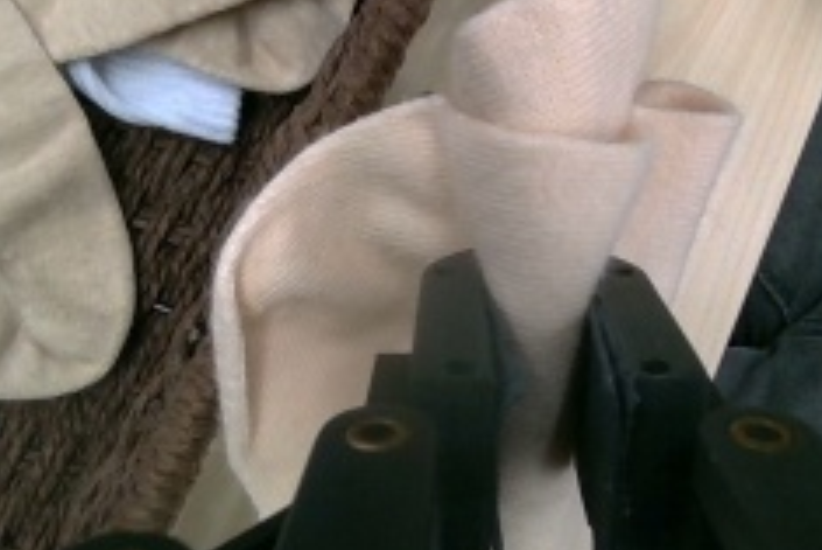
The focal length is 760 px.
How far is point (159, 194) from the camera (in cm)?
22.1
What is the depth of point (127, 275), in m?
0.213
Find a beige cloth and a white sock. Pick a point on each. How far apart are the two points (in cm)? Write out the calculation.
Beige cloth: pixel (550, 166), depth ~ 8.8 cm
White sock: pixel (141, 85), depth ~ 21.2 cm
Gap in the image plane ~ 10.6 cm
Depth gap = 21.2 - 8.8 = 12.4 cm
Distance = sqrt(gap in the image plane**2 + depth gap**2) = sqrt(10.6**2 + 12.4**2) = 16.3 cm
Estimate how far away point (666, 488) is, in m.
0.080
